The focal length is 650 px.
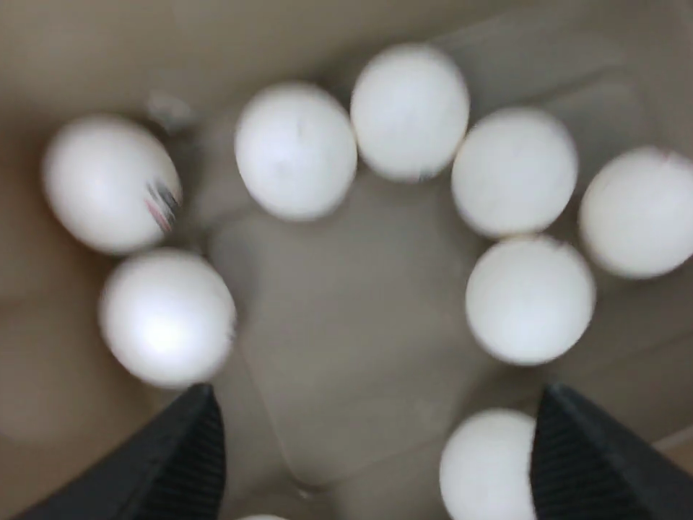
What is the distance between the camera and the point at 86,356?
0.669 ft

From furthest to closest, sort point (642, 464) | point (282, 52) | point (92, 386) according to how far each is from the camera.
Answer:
1. point (282, 52)
2. point (92, 386)
3. point (642, 464)

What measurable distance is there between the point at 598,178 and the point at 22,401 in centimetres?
18.9

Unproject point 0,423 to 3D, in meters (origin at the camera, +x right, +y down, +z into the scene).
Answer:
(-0.082, 0.039, 0.157)

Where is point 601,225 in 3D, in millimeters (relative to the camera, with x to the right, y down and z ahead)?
(86, -12, 219)

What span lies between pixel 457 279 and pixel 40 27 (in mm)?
156

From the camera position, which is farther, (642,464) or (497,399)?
(497,399)

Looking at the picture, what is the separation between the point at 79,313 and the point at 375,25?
0.14 m

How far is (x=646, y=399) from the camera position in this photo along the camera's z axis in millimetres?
237

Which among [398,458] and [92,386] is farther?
[398,458]

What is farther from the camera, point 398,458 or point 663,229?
point 398,458

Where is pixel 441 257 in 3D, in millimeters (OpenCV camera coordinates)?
(36, -1, 244)

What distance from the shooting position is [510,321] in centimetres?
20.9

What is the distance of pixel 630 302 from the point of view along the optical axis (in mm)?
243

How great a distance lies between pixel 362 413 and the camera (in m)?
0.24

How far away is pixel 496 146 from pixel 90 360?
0.15 m

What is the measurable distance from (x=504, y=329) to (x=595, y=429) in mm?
118

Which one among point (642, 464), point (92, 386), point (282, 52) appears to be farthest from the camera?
point (282, 52)

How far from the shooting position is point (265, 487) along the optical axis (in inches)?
9.12

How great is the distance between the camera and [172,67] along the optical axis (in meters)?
0.21

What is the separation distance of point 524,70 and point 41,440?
209 mm

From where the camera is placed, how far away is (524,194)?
21.2cm

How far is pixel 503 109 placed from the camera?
0.25 m
